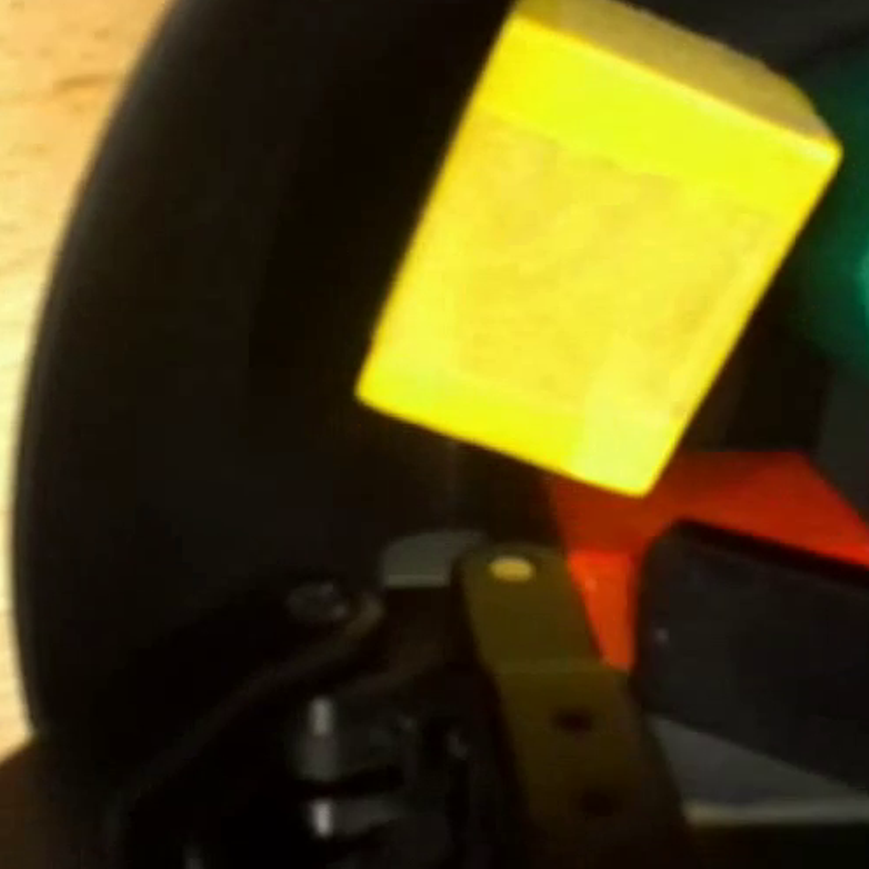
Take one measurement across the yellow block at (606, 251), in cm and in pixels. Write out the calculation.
True size ≈ 3.4 cm
Endpoints: (437, 180), (752, 312)
Size in the image = sqrt((752 - 437)^2 + (312 - 180)^2) = 342 px
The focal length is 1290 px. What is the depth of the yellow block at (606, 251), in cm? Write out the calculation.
Depth = focal length * true size / size in the image = 1290 * 3.4 / 342 = 12.8 cm
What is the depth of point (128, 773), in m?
0.10
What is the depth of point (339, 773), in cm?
11.3
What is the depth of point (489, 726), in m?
0.10
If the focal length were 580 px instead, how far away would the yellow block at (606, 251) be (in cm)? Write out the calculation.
Depth = focal length * true size / size in the image = 580 * 3.4 / 342 = 5.8 cm
